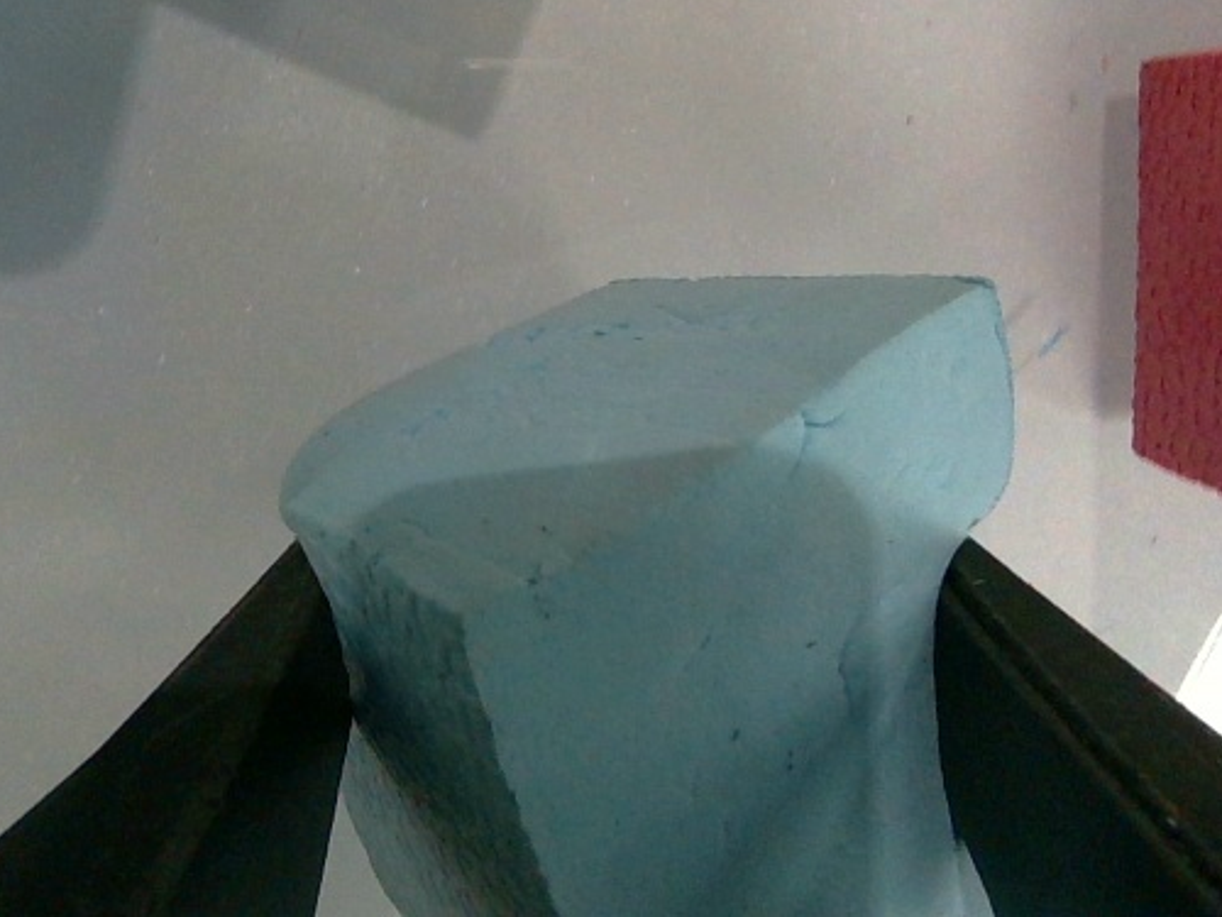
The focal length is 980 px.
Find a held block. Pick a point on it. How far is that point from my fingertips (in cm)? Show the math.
Where the fingertips would meet: at (616, 548), depth: about 10.2 cm
Held block: at (680, 553), depth: about 7.2 cm
Ahead = object depth - fingertip depth = 7.2 - 10.2 = -3.0 cm
Right of the fingertips: about 0.2 cm
Down from the fingertips: about -0.6 cm
Total distance = sqrt(ahead^2 + right^2 + down^2) = sqrt((-3.0)^2 + 0.2^2 + (-0.6)^2) = 3.1 cm
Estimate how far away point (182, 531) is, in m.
0.149
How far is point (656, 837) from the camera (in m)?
0.073
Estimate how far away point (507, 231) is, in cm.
14.3
